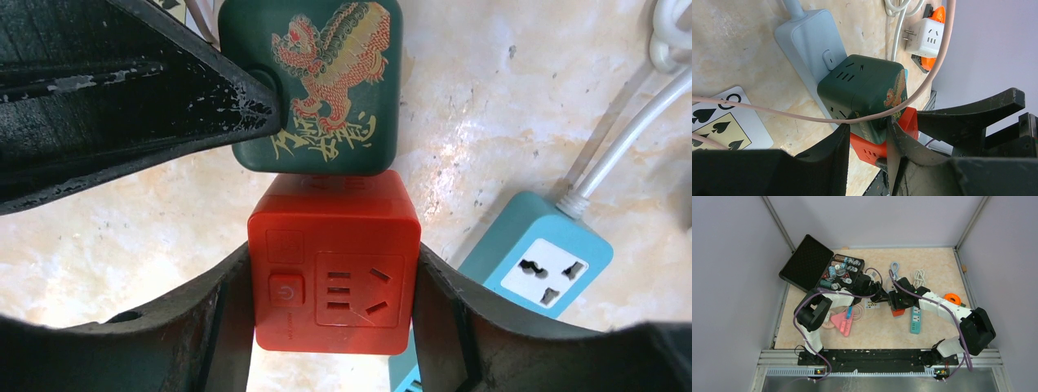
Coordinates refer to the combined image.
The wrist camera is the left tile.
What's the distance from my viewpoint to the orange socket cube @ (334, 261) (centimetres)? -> 11.9 cm.
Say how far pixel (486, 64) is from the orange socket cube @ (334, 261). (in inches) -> 5.2 in.
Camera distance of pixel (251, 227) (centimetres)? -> 11.6 cm.
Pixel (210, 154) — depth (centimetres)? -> 21.1 cm.
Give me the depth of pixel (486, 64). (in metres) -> 0.180 m.
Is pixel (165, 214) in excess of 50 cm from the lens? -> Nope.
